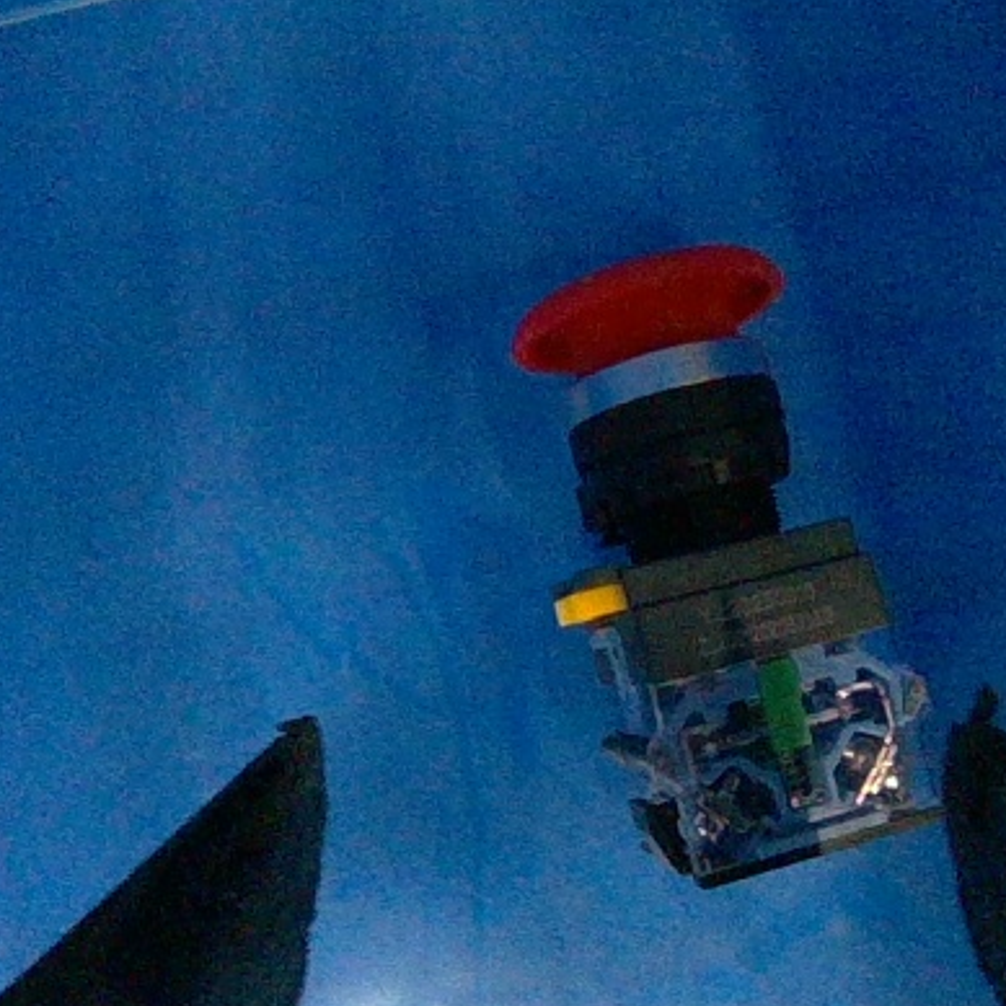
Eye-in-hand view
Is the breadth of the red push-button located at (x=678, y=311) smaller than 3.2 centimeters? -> Yes.
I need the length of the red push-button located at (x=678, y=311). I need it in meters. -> 0.04
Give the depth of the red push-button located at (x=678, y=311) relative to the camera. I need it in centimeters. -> 15
